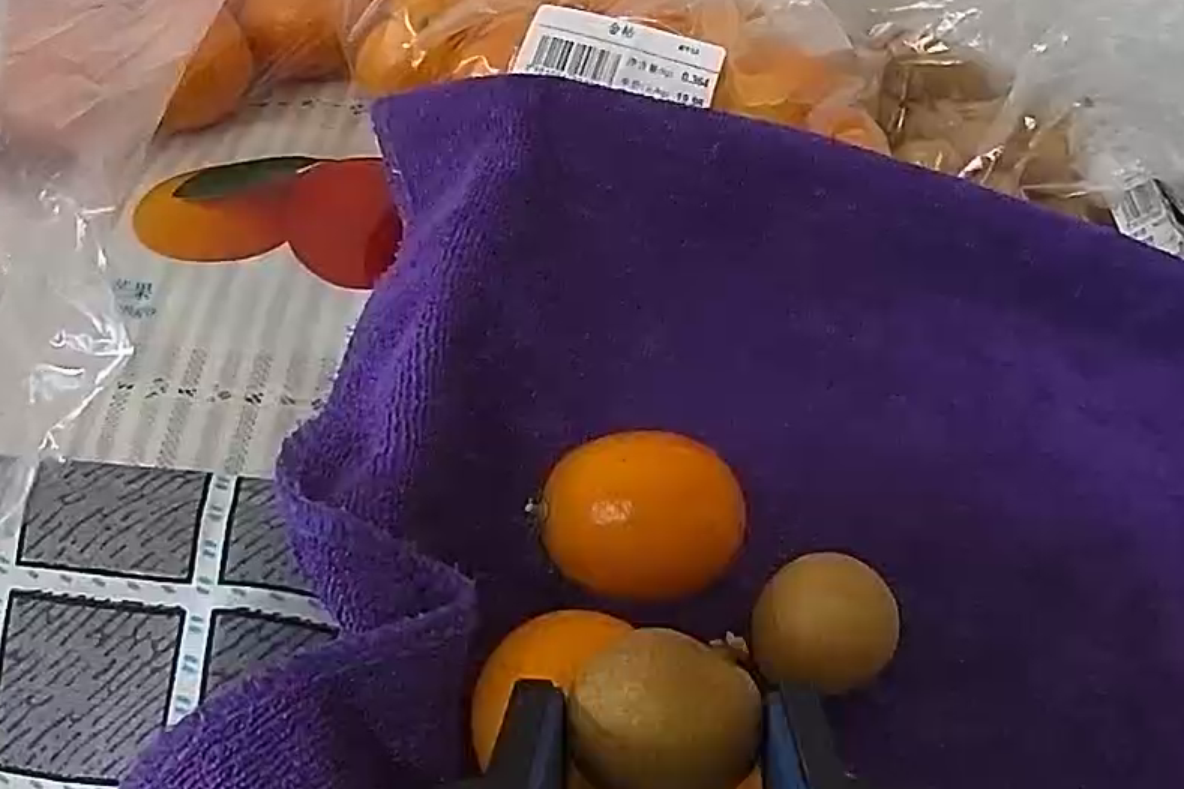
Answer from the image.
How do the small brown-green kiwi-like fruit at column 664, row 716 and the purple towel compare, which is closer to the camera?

the small brown-green kiwi-like fruit

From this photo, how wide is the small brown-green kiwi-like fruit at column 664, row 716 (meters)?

0.024 m

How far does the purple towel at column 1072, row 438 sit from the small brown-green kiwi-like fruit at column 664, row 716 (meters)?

0.165 m

